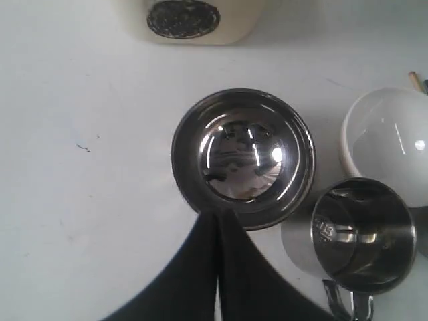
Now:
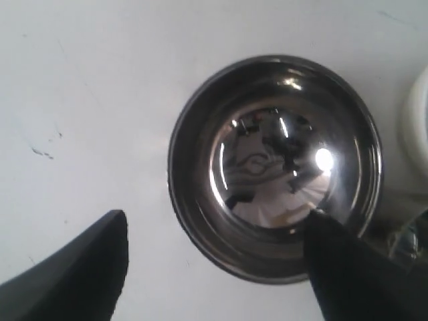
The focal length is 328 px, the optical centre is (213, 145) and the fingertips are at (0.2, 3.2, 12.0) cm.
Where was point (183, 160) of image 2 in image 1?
[182, 145]
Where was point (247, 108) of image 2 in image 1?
[228, 118]
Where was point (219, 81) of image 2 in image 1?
[211, 100]
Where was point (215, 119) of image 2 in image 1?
[207, 124]
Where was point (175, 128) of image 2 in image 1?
[179, 124]
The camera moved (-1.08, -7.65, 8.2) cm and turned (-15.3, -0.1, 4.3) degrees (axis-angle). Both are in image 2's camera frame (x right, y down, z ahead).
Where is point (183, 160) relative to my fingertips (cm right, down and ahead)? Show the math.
Same point in image 1: (182, 145)
Lens distortion: small
Without the rotation = (182, 145) rotated by (15.3, 0.1, -4.3) degrees = (178, 58)
Disparity in y = 58 - 160 = -102 px
Pixels from centre = 58 - 145 = -87 px
Depth = (focal length · move down - pixels from centre · move ahead) / disparity = (328 · (-7.65) - (-87) · 8.2) / (-102) = (-2509.2 - (-713.4)) / (-102) = -1795.8 / (-102) = 17.6 cm
Right of the camera = (x - centre x) · depth / focal length = (183 - 213) · 17.6 / 328 = -1.6 cm
Down from the camera = (y - centre y) · depth / focal length = (160 - 145) · 17.6 / 328 = 0.8 cm
From the fingertips = (right, down, depth) - fingertips = (-1.6, 0.8, 17.6) - (0.2, 3.2, 12.0) = (-1.8, -2.4, 5.6) cm
Between the fingers? no
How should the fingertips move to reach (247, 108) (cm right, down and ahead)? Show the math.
Same point in image 1: (228, 118)
Lens distortion: small
Without the rotation = (228, 118) rotated by (15.3, 0.1, -4.3) degrees = (224, 24)
Disparity in y = 24 - 108 = -84 px
Pixels from centre = 24 - 145 = -121 px
Depth = (focal length · move down - pixels from centre · move ahead) / disparity = (328 · (-7.65) - (-121) · 8.2) / (-84) = (-2509.2 - (-992.2)) / (-84) = -1517 / (-84) = 18.1 cm
Right of the camera = (x - centre x) · depth / focal length = (247 - 213) · 18.1 / 328 = 1.9 cm
Down from the camera = (y - centre y) · depth / focal length = (108 - 145) · 18.1 / 328 = -2.0 cm
From the fingertips = (right, down, depth) - fingertips = (1.9, -2.0, 18.1) - (0.2, 3.2, 12.0) = (1.7, -5.2, 6.1) cm
Between the fingers? no
